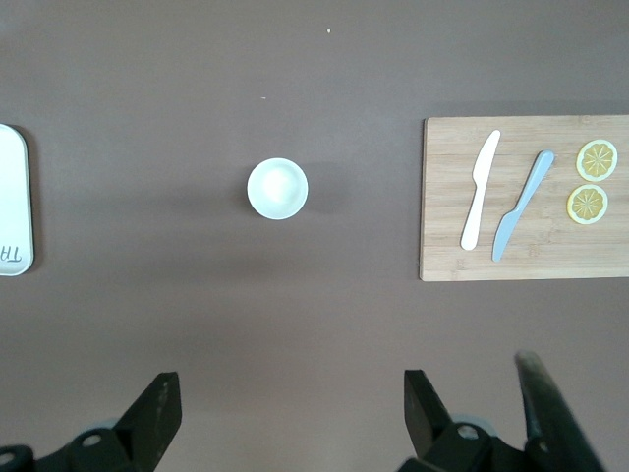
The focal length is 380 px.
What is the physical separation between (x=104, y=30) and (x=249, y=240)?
347 millimetres

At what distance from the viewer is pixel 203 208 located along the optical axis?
55.9 cm

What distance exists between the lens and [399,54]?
1.717 feet

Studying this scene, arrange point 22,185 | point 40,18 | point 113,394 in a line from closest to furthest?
point 40,18 < point 22,185 < point 113,394

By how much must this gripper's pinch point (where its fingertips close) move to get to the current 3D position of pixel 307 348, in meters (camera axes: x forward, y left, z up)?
(0.435, 0.004, -0.115)

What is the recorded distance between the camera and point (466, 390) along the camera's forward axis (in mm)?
615

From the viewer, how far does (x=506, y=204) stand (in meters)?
0.549

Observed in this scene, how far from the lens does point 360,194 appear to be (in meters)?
0.558

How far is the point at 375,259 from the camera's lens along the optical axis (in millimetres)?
575

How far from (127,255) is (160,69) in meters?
0.273

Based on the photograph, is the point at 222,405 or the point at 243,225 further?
the point at 222,405

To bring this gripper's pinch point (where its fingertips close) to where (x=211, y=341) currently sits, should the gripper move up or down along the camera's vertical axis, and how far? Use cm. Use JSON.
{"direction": "down", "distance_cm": 10.4}

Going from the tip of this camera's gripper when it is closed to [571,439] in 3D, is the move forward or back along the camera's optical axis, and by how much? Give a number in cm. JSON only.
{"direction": "back", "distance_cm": 6.2}

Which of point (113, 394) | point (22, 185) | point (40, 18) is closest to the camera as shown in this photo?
point (40, 18)

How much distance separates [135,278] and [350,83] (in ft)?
1.409

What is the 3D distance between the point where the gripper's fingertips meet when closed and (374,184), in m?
0.426

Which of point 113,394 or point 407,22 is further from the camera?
point 113,394

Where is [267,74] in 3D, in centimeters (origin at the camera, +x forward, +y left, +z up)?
(52.6, 6.8, 22.7)

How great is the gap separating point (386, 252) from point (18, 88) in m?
0.571

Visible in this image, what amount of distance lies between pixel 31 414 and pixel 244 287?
41.3 cm

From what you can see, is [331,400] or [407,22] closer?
[407,22]

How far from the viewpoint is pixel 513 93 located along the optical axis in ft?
1.753

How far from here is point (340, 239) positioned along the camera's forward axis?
569 millimetres

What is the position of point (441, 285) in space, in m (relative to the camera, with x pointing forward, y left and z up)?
(0.583, -0.192, -0.074)

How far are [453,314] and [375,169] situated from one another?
256 mm

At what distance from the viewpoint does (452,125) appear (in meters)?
0.528

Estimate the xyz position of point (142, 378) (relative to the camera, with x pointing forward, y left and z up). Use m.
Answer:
(0.605, 0.278, -0.225)
